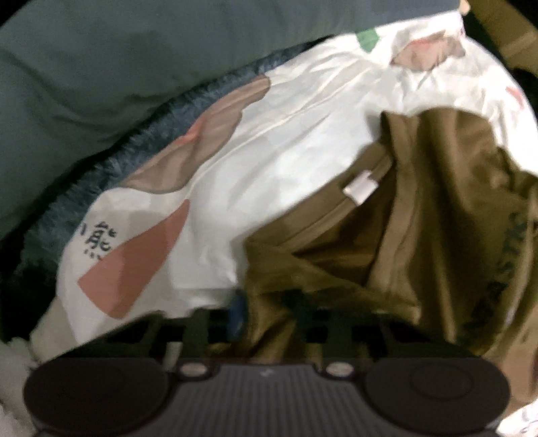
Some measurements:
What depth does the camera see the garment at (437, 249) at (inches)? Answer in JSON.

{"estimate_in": 5.8}

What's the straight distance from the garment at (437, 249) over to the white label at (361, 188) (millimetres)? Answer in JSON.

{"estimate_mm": 75}

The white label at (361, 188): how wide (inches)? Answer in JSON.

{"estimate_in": 0.7}

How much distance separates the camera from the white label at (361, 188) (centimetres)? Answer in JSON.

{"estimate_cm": 18.3}

